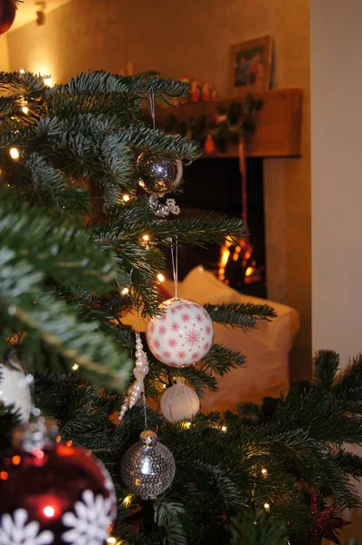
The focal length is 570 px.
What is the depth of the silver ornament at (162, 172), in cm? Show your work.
Opposite edges: (137, 172), (183, 172)
Actual size ~ 5.7 cm
Size in the image = 183 - 137 = 46 px
Distance = focal length * actual size / size in the image = 570 * 5.7 / 46 = 70.6 cm
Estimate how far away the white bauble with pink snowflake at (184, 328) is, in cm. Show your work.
Opposite edges: (178, 297), (178, 368)
Actual size ~ 8.9 cm
Size in the image = 368 - 297 = 71 px
Distance = focal length * actual size / size in the image = 570 * 8.9 / 71 = 71.5 cm
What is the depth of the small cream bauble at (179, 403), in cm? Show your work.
Opposite edges: (166, 388), (192, 418)
Actual size ~ 5.3 cm
Size in the image = sqrt((192 - 166)**2 + (418 - 388)**2) = 40 px
Distance = focal length * actual size / size in the image = 570 * 5.3 / 40 = 75.5 cm
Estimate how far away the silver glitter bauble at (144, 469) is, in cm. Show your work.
Opposite edges: (129, 447), (168, 488)
Actual size ~ 5.5 cm
Size in the image = sqrt((168 - 129)**2 + (488 - 447)**2) = 57 px
Distance = focal length * actual size / size in the image = 570 * 5.5 / 57 = 55.0 cm
